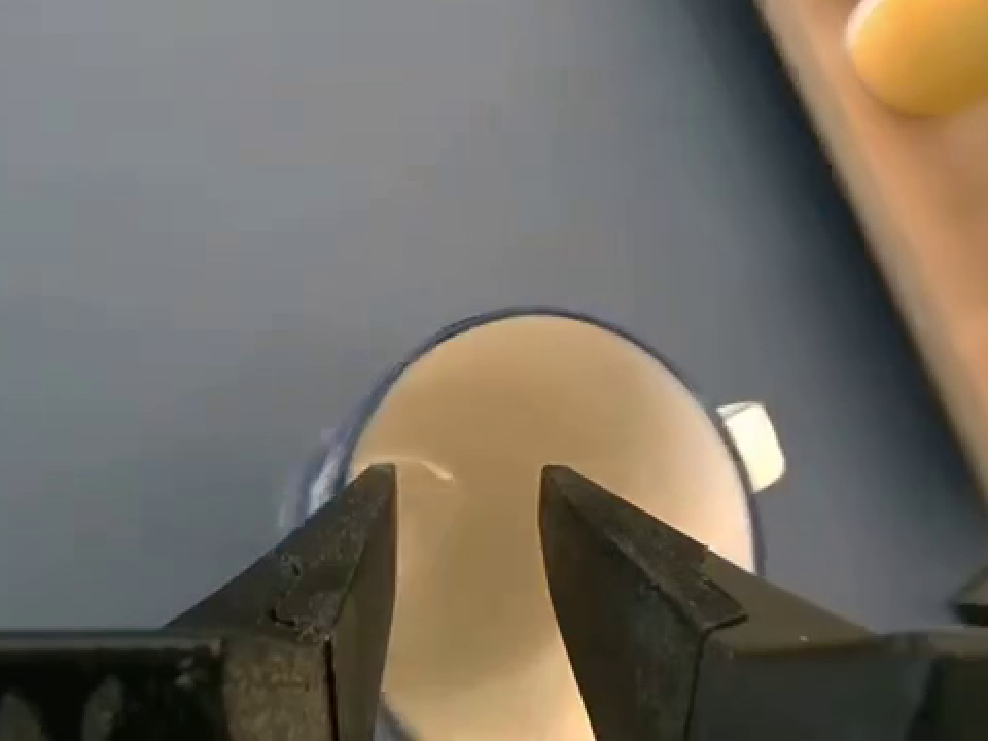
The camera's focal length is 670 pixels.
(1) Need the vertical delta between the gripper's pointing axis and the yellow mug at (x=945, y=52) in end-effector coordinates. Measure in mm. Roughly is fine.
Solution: up by 87
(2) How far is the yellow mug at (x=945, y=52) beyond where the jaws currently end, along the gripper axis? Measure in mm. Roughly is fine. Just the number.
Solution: 193
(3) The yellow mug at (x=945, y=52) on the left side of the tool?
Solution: no
